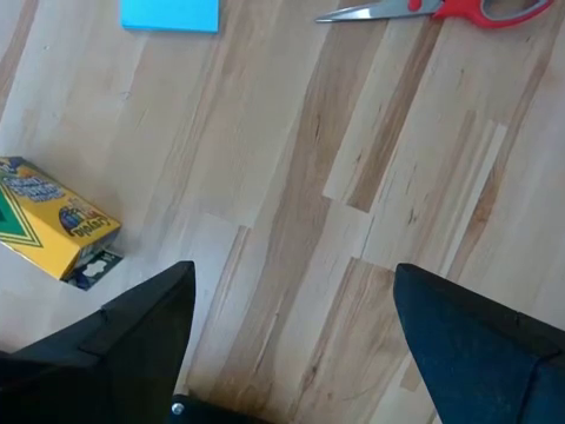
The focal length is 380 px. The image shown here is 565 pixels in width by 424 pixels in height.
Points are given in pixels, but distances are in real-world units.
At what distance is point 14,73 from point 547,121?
0.46 metres

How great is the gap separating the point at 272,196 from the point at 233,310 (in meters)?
0.10

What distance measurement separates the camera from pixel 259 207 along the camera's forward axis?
327 millimetres

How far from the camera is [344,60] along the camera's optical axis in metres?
0.32

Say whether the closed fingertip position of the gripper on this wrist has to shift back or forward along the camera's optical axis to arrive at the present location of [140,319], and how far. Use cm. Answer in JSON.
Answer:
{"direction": "back", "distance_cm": 4.1}

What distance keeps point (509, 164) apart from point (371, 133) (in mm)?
130

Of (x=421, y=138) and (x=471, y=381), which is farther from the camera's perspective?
(x=421, y=138)

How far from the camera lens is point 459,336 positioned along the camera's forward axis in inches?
3.09

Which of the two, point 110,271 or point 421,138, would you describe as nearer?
point 110,271

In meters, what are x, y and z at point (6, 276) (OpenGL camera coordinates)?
(-0.234, -0.054, -0.311)

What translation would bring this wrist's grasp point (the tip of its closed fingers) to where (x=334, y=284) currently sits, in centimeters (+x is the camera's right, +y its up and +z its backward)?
(4.0, -4.4, -23.0)

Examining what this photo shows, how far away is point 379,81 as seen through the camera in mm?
329

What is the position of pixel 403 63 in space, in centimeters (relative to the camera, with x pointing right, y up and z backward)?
(10.3, 12.7, -32.9)

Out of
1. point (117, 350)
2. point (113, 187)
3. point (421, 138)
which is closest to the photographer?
point (117, 350)

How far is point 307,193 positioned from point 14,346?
284 mm

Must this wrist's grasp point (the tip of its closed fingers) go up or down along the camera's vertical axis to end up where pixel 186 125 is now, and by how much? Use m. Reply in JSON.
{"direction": "up", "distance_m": 0.092}

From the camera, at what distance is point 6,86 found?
29.9 cm

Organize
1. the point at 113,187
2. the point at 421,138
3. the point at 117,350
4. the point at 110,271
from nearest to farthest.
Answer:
the point at 117,350
the point at 110,271
the point at 113,187
the point at 421,138

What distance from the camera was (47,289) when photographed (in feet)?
1.03

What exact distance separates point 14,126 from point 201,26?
174 millimetres

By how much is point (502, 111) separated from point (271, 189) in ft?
0.71

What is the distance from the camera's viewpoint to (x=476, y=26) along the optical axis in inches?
13.09

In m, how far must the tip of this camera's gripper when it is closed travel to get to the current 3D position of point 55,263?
0.20

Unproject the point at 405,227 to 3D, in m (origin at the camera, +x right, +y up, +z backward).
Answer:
(0.109, -0.014, -0.342)

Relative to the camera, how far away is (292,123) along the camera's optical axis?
0.33 metres

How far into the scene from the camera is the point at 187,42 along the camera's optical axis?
0.31 metres
